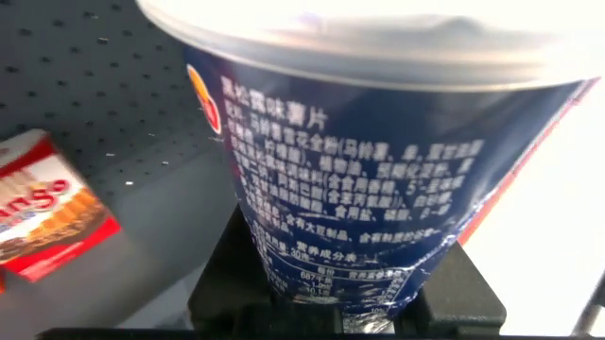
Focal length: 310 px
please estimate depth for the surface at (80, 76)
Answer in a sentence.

That's 27.3 cm.

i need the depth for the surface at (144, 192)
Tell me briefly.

Close to 38.3 cm.

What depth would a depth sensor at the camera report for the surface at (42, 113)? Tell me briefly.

26.7 cm.

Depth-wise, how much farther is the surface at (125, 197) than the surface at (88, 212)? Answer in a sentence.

The surface at (125, 197) is farther by 7.6 cm.

